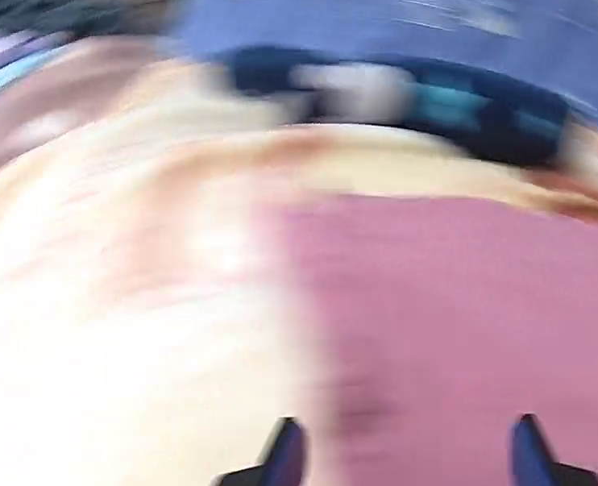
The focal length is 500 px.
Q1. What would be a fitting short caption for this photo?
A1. Blurred view of colorful fabrics below a gripper

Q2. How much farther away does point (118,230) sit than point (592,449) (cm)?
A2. 13.7 centimeters

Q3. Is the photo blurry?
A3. Yes, it is.

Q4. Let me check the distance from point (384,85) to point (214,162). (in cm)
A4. 18.6 centimeters

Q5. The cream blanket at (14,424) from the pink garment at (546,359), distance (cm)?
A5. 25.2 centimeters

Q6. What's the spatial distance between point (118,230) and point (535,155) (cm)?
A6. 38.9 centimeters

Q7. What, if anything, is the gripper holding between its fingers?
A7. The gripper doesn't appear to be holding anything.

